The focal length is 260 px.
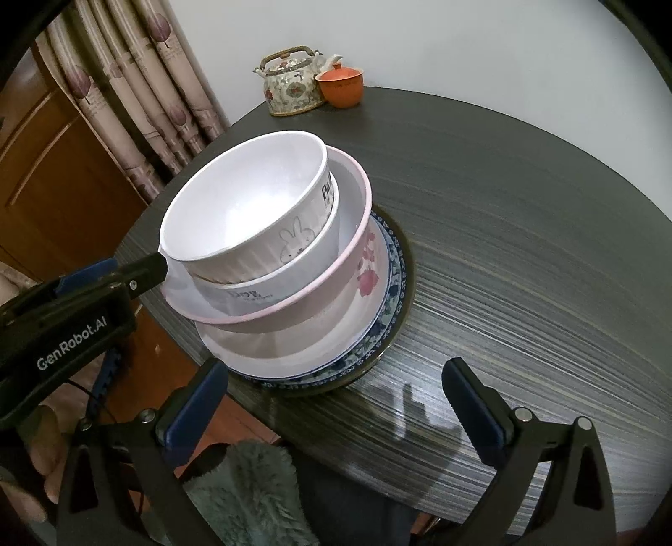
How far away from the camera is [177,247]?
5.49 inches

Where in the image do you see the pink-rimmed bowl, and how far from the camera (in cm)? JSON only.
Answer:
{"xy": [303, 311], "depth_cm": 12.4}

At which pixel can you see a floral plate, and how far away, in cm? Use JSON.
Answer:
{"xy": [370, 273], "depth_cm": 19.7}

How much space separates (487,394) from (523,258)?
0.194 metres

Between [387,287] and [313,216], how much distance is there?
87mm

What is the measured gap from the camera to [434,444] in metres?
0.157

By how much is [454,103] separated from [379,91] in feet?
0.507

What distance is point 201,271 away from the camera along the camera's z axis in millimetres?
115

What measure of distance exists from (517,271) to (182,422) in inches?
10.44

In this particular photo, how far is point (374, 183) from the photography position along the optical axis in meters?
0.281

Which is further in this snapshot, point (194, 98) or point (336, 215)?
point (194, 98)

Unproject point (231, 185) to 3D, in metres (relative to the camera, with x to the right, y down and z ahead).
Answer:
(-0.079, -0.077, 0.176)

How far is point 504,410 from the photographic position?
0.214ft

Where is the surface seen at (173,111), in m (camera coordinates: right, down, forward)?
(-0.526, -0.570, 0.578)

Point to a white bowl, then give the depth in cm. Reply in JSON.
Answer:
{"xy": [261, 290], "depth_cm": 12.4}

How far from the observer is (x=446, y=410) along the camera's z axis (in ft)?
0.547

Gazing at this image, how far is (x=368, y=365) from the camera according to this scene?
16.5 centimetres

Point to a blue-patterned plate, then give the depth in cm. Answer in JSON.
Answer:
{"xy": [395, 286], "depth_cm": 19.1}

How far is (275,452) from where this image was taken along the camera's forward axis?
173 mm

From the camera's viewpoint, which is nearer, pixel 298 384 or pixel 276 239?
pixel 276 239

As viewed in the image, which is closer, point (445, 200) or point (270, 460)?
point (270, 460)

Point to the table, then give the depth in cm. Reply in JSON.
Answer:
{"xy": [525, 235], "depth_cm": 21.4}
